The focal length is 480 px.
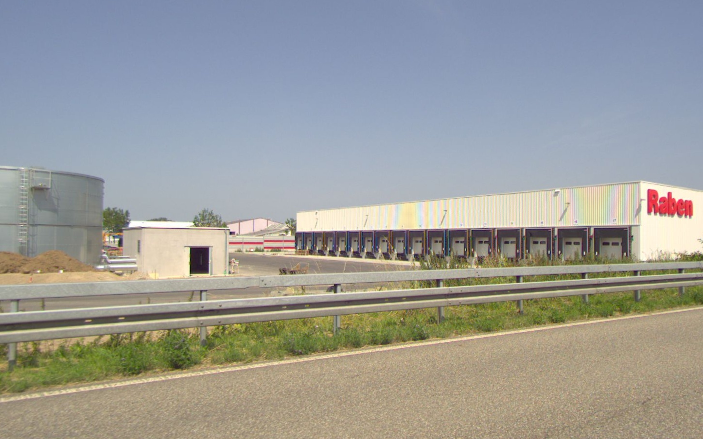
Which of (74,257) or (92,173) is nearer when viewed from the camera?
(74,257)

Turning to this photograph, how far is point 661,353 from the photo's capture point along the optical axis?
19.6 feet

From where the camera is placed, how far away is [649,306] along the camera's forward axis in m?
9.78

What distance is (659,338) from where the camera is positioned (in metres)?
6.88

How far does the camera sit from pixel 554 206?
5322 cm

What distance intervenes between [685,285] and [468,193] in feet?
166

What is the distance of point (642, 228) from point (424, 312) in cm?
4655

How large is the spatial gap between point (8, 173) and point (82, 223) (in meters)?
5.62

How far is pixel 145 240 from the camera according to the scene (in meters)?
37.3

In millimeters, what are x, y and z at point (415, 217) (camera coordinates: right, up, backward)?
(9589, 255, -71597)

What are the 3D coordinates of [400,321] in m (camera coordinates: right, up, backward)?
(0.82, -1.64, -7.96)

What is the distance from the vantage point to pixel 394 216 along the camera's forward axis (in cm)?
7552

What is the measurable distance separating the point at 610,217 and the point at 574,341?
4760 centimetres

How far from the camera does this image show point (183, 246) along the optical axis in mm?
39012

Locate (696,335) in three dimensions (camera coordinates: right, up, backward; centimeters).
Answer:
(508, -164, -708)

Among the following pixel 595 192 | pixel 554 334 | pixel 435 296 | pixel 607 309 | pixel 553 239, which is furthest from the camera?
pixel 553 239

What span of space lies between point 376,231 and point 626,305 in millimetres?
69232

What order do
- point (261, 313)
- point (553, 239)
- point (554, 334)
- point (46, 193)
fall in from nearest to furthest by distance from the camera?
1. point (261, 313)
2. point (554, 334)
3. point (46, 193)
4. point (553, 239)

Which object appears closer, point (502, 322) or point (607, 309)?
point (502, 322)

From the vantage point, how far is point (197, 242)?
39.7m

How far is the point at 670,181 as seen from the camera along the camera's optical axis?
50.6 meters

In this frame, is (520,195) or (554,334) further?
(520,195)

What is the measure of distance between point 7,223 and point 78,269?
11.3m
